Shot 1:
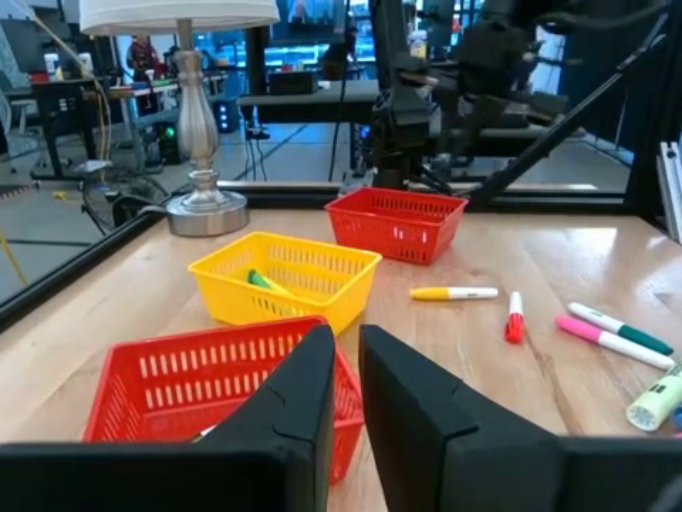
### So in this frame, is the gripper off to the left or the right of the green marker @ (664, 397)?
left

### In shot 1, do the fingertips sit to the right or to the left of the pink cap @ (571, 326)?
left

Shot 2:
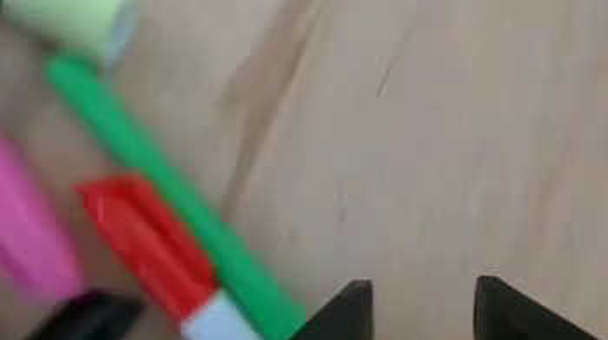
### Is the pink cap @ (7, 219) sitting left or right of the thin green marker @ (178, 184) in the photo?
left

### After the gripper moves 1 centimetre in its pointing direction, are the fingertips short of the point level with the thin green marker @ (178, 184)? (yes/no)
yes

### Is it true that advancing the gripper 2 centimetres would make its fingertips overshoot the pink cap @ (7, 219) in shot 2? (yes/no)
yes

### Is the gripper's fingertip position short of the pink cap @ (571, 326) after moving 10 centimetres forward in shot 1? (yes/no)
yes

